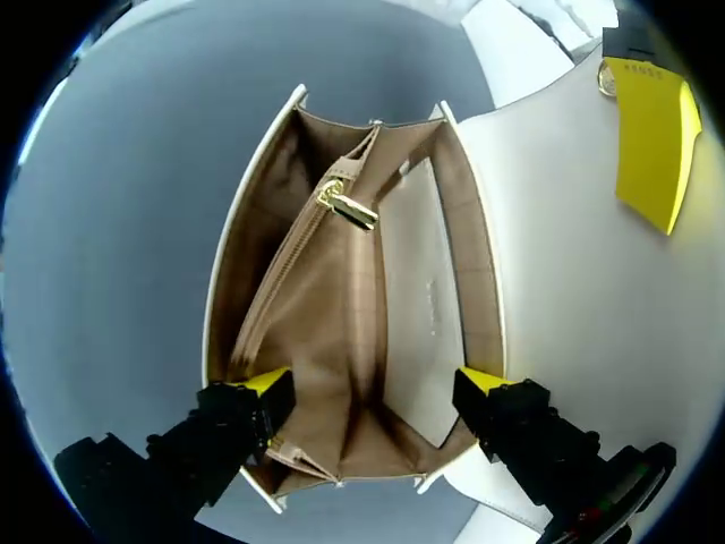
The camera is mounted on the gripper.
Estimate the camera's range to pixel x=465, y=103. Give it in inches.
9.8 in.
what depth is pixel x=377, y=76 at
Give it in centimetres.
20.5 cm.
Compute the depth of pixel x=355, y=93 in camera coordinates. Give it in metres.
0.196 m.
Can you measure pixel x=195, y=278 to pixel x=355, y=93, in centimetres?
23.3 cm.
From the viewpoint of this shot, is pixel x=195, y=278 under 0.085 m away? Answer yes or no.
No.
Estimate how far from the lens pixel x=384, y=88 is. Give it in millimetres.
208 mm.
